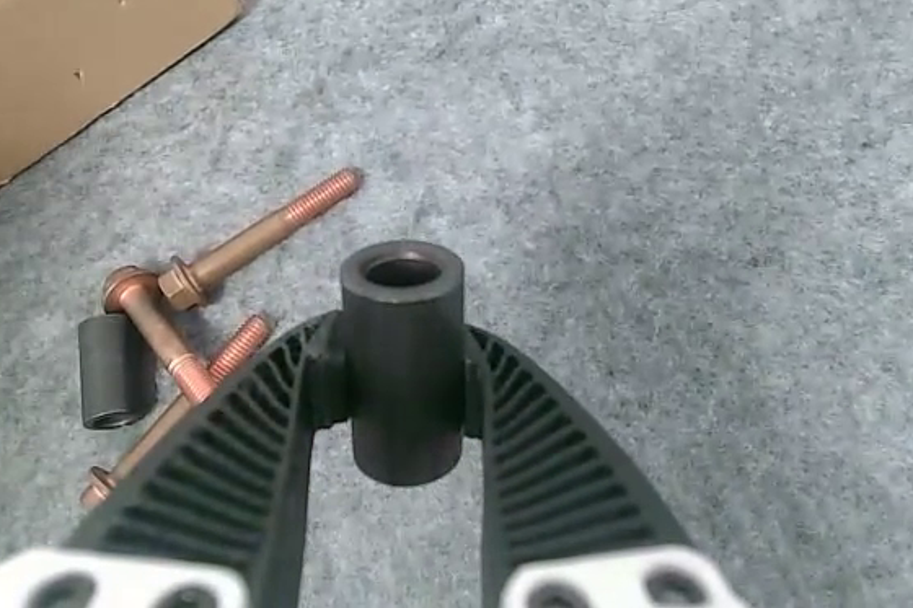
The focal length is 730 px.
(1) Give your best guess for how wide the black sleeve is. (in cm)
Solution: 1.9 centimetres
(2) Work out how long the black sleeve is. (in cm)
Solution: 4.2 centimetres
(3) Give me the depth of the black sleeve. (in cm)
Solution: 12.0 centimetres
